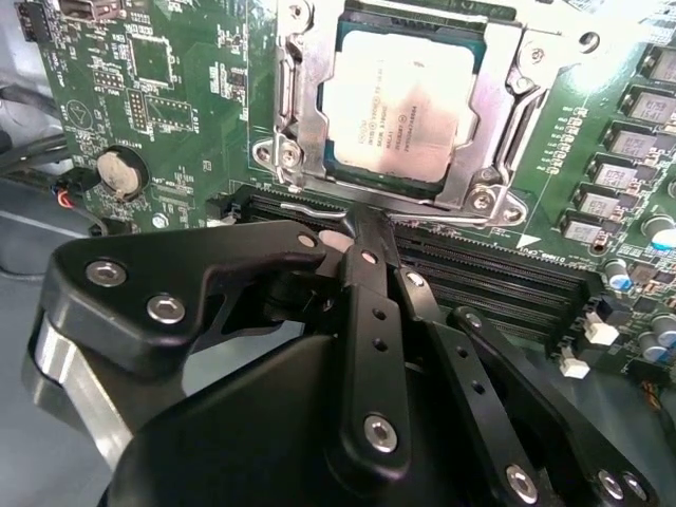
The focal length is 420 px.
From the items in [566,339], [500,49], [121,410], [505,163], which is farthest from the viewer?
[566,339]

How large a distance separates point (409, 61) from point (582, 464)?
4.31 inches

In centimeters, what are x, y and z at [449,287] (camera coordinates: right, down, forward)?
(4.7, 1.5, 17.2)

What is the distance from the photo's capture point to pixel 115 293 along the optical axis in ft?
0.229

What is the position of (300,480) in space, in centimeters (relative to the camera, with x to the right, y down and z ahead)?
(-0.5, 3.3, 6.0)

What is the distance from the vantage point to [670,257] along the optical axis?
142 mm

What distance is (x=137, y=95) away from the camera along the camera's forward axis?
16.3 cm

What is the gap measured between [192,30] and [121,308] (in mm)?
114

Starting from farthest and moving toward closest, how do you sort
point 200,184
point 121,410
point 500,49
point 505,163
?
1. point 200,184
2. point 505,163
3. point 500,49
4. point 121,410

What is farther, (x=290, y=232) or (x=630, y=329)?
(x=630, y=329)

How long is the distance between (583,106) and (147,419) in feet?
0.450

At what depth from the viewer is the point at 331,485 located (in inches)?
2.41

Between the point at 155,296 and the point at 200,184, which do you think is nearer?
the point at 155,296

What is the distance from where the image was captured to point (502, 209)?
0.147 m

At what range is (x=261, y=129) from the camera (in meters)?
0.157

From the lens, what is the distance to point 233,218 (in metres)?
0.168

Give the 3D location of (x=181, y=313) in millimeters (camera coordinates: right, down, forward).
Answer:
(-27, 11, 73)

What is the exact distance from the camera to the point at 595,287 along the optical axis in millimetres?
147

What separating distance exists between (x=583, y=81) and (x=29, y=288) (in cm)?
22.5

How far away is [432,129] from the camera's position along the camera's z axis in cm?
13.2

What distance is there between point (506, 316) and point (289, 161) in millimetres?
108

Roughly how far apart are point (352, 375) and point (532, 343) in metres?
0.133
